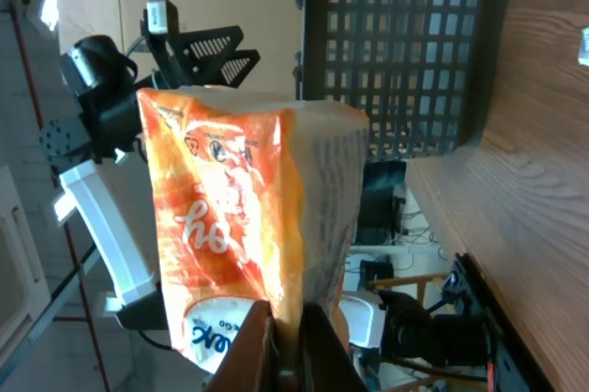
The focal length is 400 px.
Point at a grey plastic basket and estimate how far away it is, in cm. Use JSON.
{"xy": [405, 10], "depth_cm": 51.9}
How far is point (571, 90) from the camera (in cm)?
38.5
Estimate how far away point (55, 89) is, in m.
2.976
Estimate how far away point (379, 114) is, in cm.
56.6
